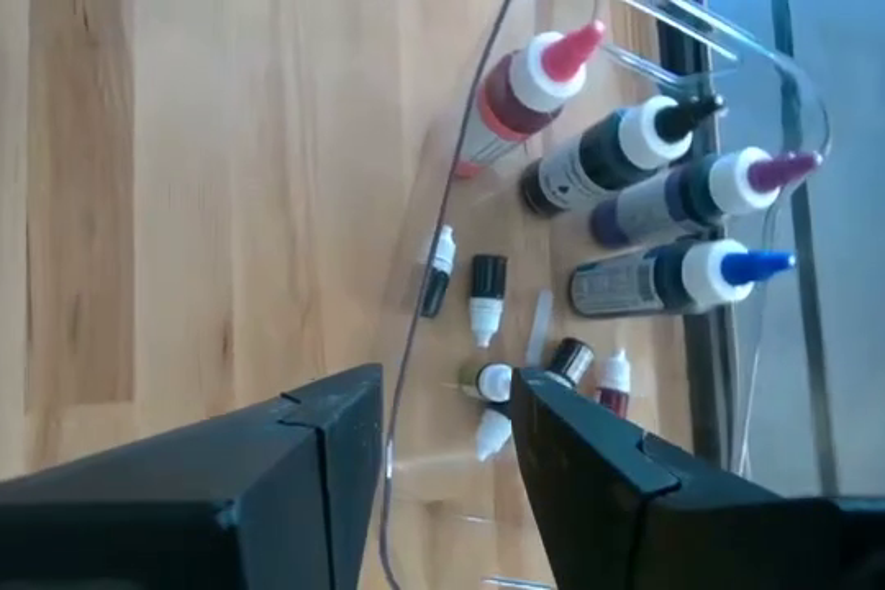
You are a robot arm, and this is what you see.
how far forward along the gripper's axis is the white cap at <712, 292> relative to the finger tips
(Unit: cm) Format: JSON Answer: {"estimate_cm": 11.8}
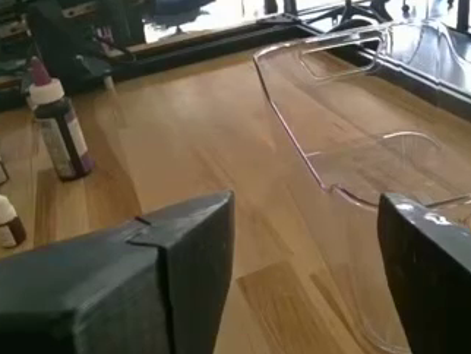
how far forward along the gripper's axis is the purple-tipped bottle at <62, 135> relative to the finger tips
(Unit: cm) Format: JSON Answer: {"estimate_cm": 31.1}
